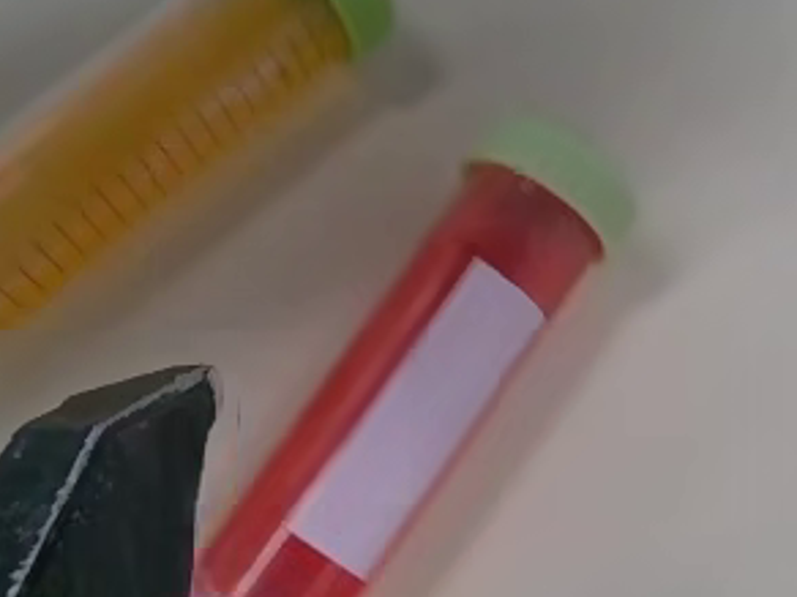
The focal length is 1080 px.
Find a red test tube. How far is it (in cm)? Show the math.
Location: (539, 211)
Endpoints: (331, 373), (453, 461)
Apparent size = √((453 - 331)² + (461 - 373)²) = 150 px
Actual size ≈ 2.8 cm
Depth = focal length × actual size / apparent size = 1080 × 2.8 / 150 = 20.2 cm
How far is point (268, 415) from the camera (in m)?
0.21
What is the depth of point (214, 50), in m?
0.20
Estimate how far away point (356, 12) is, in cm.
20.9
